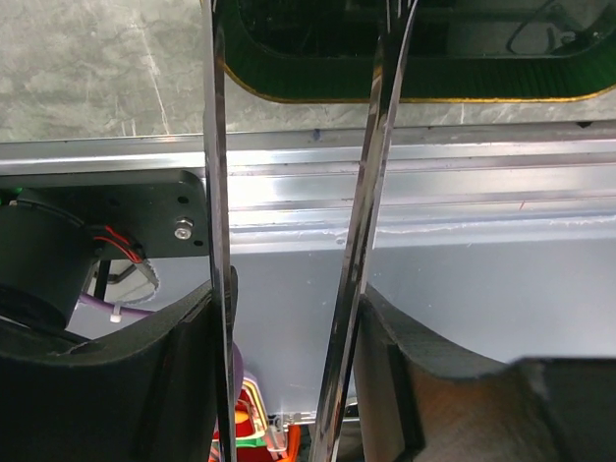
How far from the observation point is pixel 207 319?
106 millimetres

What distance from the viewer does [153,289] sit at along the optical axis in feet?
1.002

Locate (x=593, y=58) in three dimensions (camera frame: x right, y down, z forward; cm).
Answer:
(12.5, -7.5, 16.7)

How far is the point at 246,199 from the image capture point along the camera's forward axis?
0.778ft

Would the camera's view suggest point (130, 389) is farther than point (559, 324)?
No

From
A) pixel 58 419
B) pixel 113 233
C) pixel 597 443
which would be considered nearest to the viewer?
pixel 597 443

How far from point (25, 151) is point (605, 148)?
323mm

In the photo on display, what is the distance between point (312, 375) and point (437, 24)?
40.0 centimetres

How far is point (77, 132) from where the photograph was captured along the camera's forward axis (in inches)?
7.76

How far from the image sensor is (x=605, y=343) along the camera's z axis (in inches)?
16.90

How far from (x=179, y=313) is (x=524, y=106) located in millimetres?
194

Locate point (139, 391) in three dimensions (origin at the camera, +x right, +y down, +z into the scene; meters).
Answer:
(-0.029, 0.027, 0.065)

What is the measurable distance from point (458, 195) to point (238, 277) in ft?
0.558

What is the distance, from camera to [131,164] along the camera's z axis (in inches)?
8.41

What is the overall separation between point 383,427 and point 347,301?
0.043m

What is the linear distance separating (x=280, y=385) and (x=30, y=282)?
358 millimetres

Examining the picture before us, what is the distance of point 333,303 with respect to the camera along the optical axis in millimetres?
333

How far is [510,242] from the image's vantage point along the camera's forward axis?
280mm

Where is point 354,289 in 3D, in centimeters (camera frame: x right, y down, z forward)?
(1.4, 1.8, 11.9)

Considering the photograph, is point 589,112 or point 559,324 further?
point 559,324

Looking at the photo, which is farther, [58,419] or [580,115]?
[580,115]

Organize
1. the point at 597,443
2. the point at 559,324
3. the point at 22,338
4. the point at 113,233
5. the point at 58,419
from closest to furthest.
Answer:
the point at 597,443 < the point at 58,419 < the point at 22,338 < the point at 113,233 < the point at 559,324

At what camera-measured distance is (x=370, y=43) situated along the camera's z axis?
16.6cm
